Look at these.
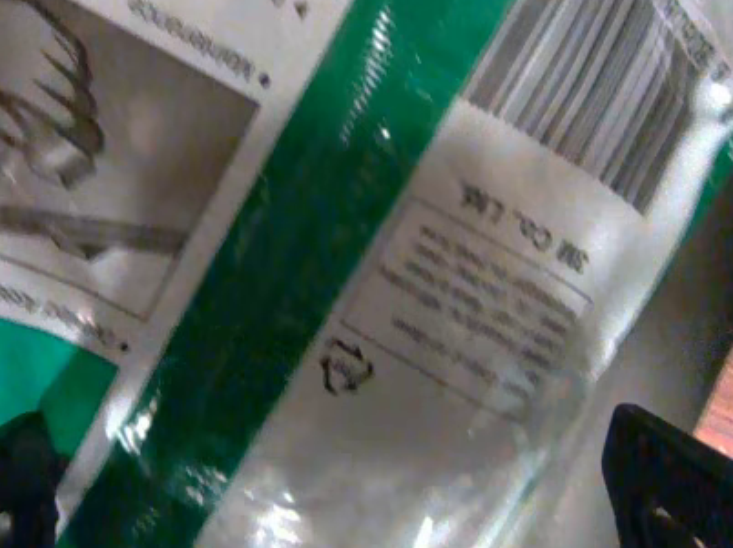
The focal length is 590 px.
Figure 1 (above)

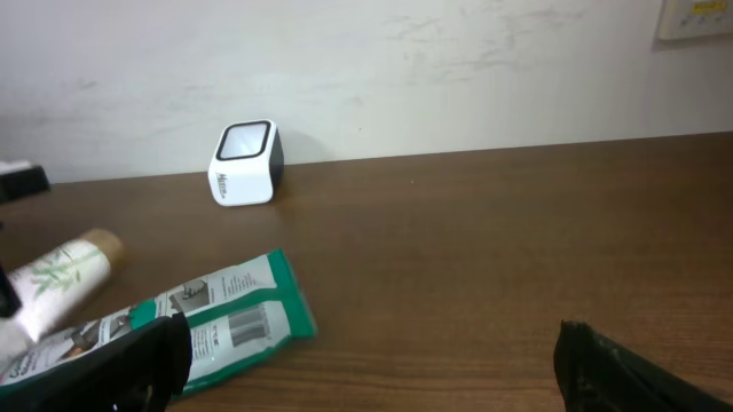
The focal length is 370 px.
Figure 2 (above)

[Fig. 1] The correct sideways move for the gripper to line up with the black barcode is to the right.
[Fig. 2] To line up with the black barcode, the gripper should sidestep left.
